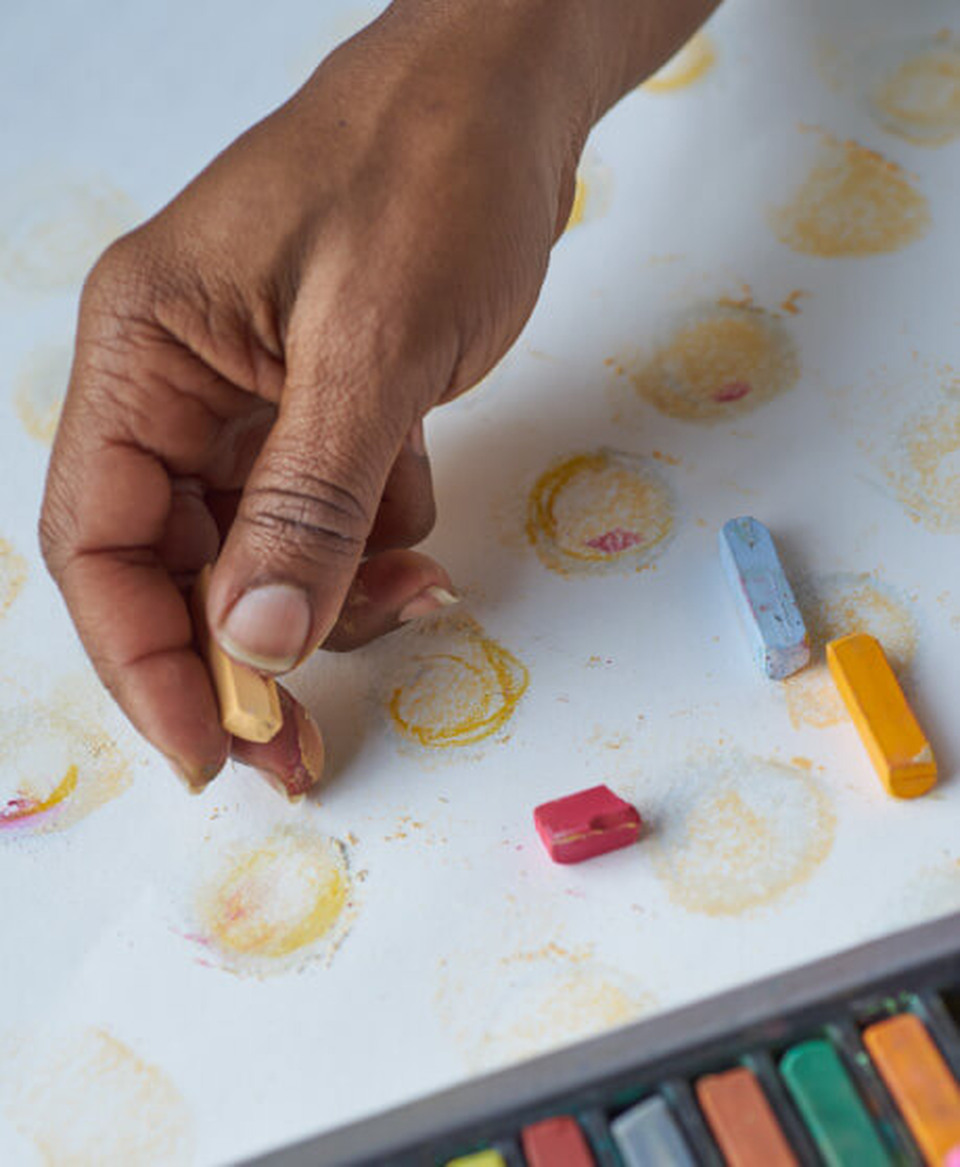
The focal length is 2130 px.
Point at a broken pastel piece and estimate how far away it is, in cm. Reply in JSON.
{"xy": [235, 680], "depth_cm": 36.1}
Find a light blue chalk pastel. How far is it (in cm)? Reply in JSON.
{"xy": [764, 599], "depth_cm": 37.6}
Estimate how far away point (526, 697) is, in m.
0.380
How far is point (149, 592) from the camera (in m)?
0.374
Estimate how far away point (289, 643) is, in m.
0.353
